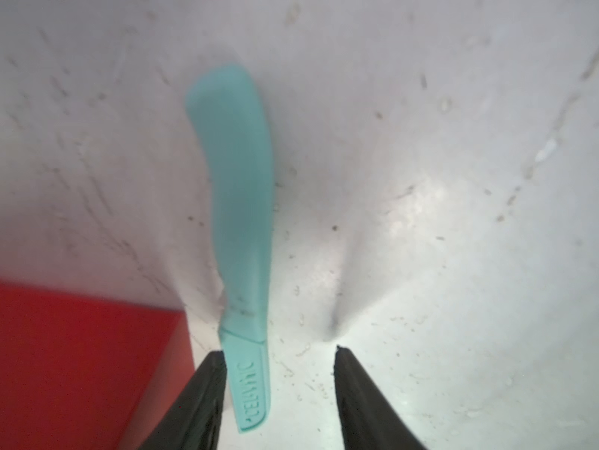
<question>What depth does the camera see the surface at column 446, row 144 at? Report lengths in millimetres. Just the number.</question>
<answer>66</answer>
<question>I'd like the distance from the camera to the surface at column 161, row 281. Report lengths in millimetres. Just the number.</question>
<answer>98</answer>
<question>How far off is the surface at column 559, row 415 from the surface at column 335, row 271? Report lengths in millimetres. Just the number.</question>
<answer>116</answer>
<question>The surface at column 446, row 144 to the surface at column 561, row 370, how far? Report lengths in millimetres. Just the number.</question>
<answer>98</answer>
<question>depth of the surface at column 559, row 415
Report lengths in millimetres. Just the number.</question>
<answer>117</answer>
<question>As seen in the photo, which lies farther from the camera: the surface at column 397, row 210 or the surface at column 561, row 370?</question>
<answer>surface at column 561, row 370</answer>
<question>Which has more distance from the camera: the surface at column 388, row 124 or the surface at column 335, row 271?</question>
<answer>surface at column 335, row 271</answer>
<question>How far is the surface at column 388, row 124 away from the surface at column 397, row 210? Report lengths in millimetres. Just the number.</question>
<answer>23</answer>
